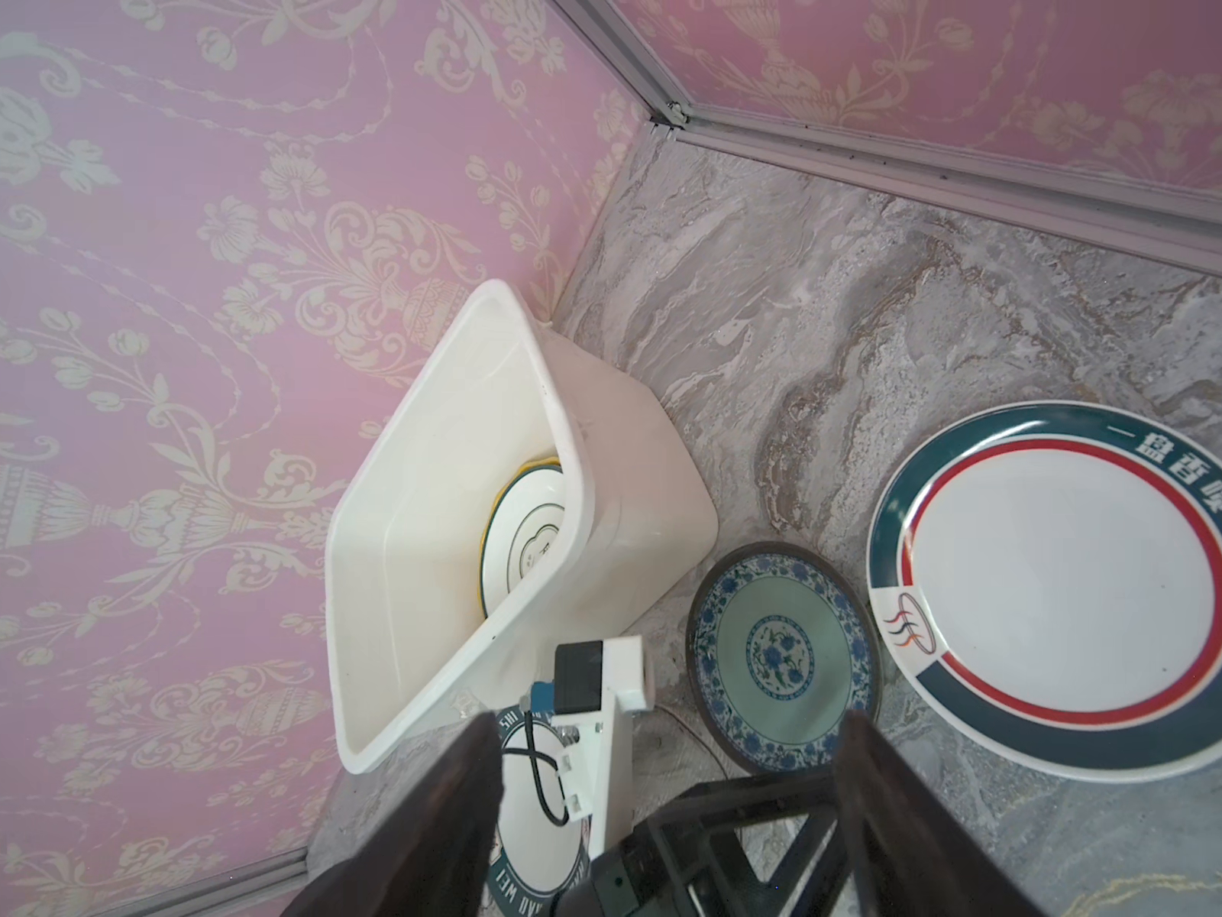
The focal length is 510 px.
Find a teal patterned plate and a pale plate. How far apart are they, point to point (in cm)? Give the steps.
Teal patterned plate: pixel (780, 644), depth ≈ 37.7 cm
Pale plate: pixel (1085, 600), depth ≈ 27.3 cm
Gap across the image ≈ 15.0 cm
Depth gap = 37.7 − 27.3 = 10.4 cm
Total distance = √(gap across the image² + depth gap²) = √(15.0² + 10.4²) = 18.3 cm
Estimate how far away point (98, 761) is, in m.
0.586
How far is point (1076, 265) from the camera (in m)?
0.305
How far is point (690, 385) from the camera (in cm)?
47.8
